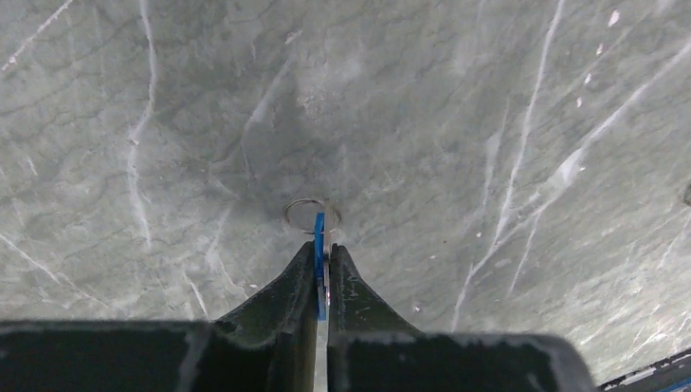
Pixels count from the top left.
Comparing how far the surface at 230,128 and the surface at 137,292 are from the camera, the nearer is the surface at 230,128.
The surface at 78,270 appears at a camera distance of fourteen centimetres.
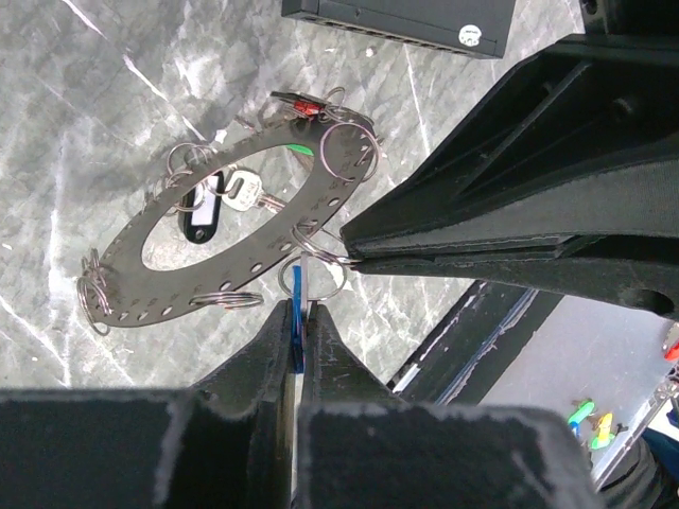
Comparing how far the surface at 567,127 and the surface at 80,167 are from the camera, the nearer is the surface at 567,127.
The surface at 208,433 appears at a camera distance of four centimetres.
